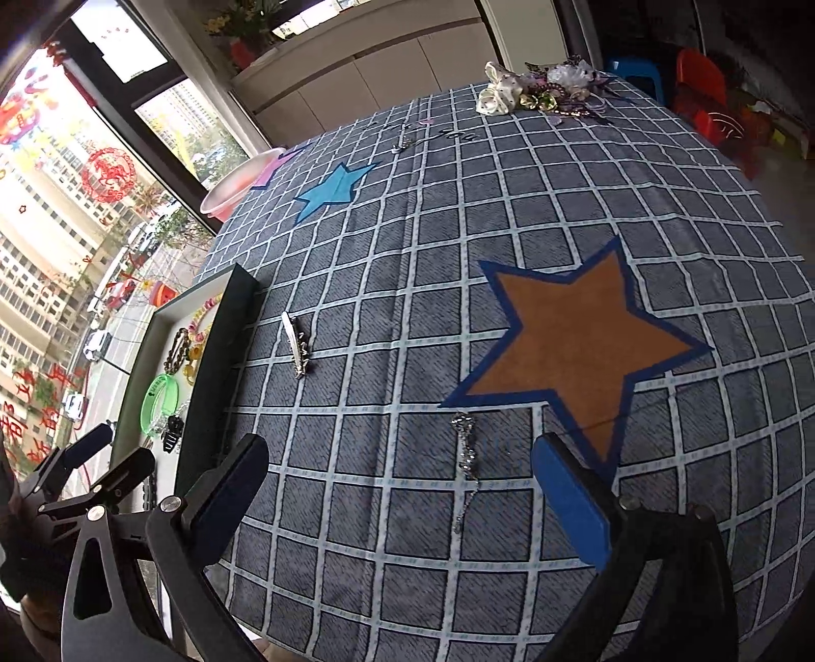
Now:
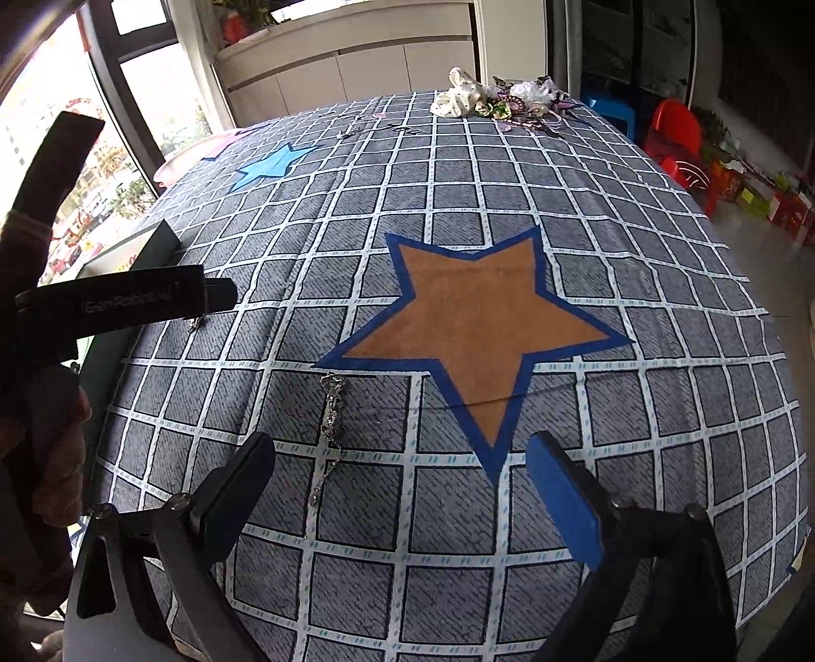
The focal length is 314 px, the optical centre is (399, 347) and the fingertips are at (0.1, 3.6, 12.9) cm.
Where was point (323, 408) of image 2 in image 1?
[455, 444]
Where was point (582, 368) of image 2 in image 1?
[673, 383]
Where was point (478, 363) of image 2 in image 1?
[588, 388]
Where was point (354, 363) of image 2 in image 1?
[478, 400]
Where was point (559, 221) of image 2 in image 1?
[634, 227]
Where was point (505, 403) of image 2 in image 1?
[613, 423]
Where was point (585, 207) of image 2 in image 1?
[654, 206]
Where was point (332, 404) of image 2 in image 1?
[464, 441]
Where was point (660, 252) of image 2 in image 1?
[726, 245]
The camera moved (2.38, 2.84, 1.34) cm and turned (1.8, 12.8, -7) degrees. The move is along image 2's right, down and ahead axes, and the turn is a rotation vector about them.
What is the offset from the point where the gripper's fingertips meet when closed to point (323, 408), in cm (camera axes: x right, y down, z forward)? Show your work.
Same point in image 1: (455, 444)
Lens distortion: too large to triangulate
Depth by eye ≈ 14.4 cm
Right of the camera ≈ -3.6 cm
Down from the camera ≈ 2.9 cm
From the fingertips = (right, down, depth) - fingertips = (-3.6, 2.9, 14.4) - (0.1, 3.6, 12.9) = (-3.7, -0.7, 1.5) cm
Would closing now pinch that exact spot? no
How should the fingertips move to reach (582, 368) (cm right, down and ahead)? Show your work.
Same point in image 1: (673, 383)
Lens distortion: too large to triangulate
Depth by eye ≈ 13.3 cm
Right of the camera ≈ 8.9 cm
Down from the camera ≈ 1.0 cm
From the fingertips = (right, down, depth) - fingertips = (8.9, 1.0, 13.3) - (0.1, 3.6, 12.9) = (8.8, -2.6, 0.4) cm
Would closing now pinch that exact spot? no
